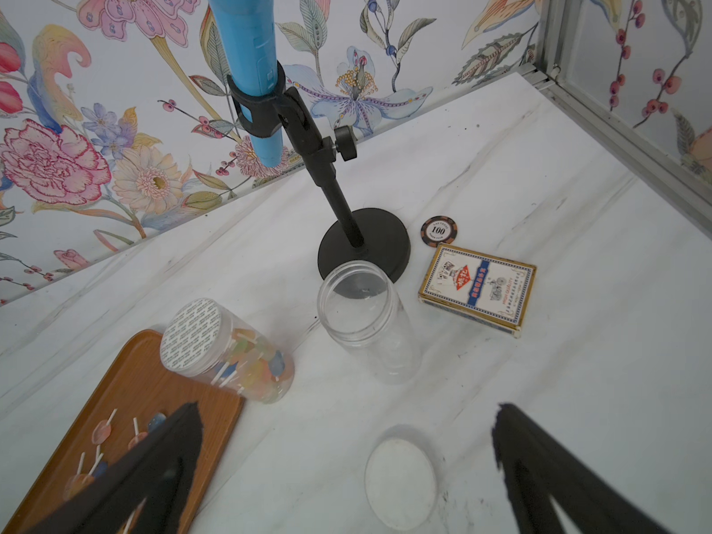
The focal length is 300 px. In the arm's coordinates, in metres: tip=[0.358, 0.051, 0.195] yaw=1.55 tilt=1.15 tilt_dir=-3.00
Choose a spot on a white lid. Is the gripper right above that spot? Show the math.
White lid: at (398, 475)
Spot straight below the gripper: (429, 470)
Offset right in the image ≈ -0.023 m
Offset up in the image ≈ -0.002 m
Image right, in the arm's axes = (cos(yaw), sin(yaw)) = (cos(1.55), sin(1.55)) = (0.021, 1.000)
Image up, in the arm's axes = (-sin(yaw), cos(yaw)) = (-1.000, 0.021)
Move = offset right * image right + offset up * image up = -0.023 * (0.021, 1.000) + (-0.002) * (-1.000, 0.021) = (0.002, -0.023) m
Goal = tip + move = (0.358, 0.051) + (0.002, -0.023) = (0.360, 0.028) m
Length of the move = sqrt(0.002^2 + (-0.023)^2) = 0.023 m
Lined up (within 0.02 m)? 0.023 >= 0.02, so no
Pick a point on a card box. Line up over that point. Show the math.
Card box: at (476, 287)
Spot straight below the gripper: (429, 470)
Offset right in the image ≈ 0.064 m
Offset up in the image ≈ 0.127 m
Image right, in the arm's axes = (cos(yaw), sin(yaw)) = (cos(1.55), sin(1.55)) = (0.021, 1.000)
Image up, in the arm's axes = (-sin(yaw), cos(yaw)) = (-1.000, 0.021)
Move = offset right * image right + offset up * image up = 0.064 * (0.021, 1.000) + 0.127 * (-1.000, 0.021) = (-0.126, 0.067) m
Goal = tip + move = (0.358, 0.051) + (-0.126, 0.067) = (0.232, 0.118) m
Length of the move = sqrt((-0.126)^2 + 0.067^2) = 0.143 m
Lined up to begin with (within 0.02 m)? 0.143 >= 0.02, so no
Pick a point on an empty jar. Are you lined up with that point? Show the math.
Empty jar: at (369, 324)
Spot straight below the gripper: (429, 470)
Offset right in the image ≈ -0.010 m
Offset up in the image ≈ 0.064 m
Image right, in the arm's axes = (cos(yaw), sin(yaw)) = (cos(1.55), sin(1.55)) = (0.021, 1.000)
Image up, in the arm's axes = (-sin(yaw), cos(yaw)) = (-1.000, 0.021)
Move = offset right * image right + offset up * image up = -0.010 * (0.021, 1.000) + 0.064 * (-1.000, 0.021) = (-0.064, -0.009) m
Goal = tip + move = (0.358, 0.051) + (-0.064, -0.009) = (0.294, 0.042) m
Length of the move = sqrt((-0.064)^2 + (-0.009)^2) = 0.065 m
Lined up (within 0.02 m)? 0.065 >= 0.02, so no
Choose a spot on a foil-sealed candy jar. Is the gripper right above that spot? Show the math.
Foil-sealed candy jar: at (227, 352)
Spot straight below the gripper: (429, 470)
Offset right in the image ≈ -0.126 m
Offset up in the image ≈ 0.066 m
Image right, in the arm's axes = (cos(yaw), sin(yaw)) = (cos(1.55), sin(1.55)) = (0.021, 1.000)
Image up, in the arm's axes = (-sin(yaw), cos(yaw)) = (-1.000, 0.021)
Move = offset right * image right + offset up * image up = -0.126 * (0.021, 1.000) + 0.066 * (-1.000, 0.021) = (-0.069, -0.125) m
Goal = tip + move = (0.358, 0.051) + (-0.069, -0.125) = (0.289, -0.074) m
Length of the move = sqrt((-0.069)^2 + (-0.125)^2) = 0.143 m
Lined up (within 0.02 m)? 0.143 >= 0.02, so no
